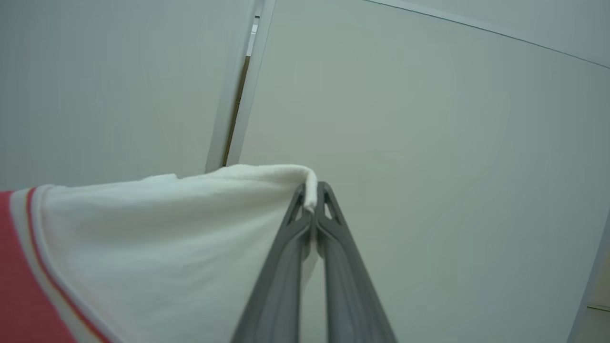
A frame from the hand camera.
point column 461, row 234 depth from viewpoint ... 0.612 m
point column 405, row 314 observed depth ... 0.605 m
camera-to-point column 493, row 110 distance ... 0.628 m
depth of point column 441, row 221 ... 0.613 m
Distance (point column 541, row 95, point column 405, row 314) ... 0.709 m
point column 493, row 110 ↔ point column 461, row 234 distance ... 0.348 m
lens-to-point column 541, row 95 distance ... 0.626 m
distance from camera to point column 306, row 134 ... 0.609 m
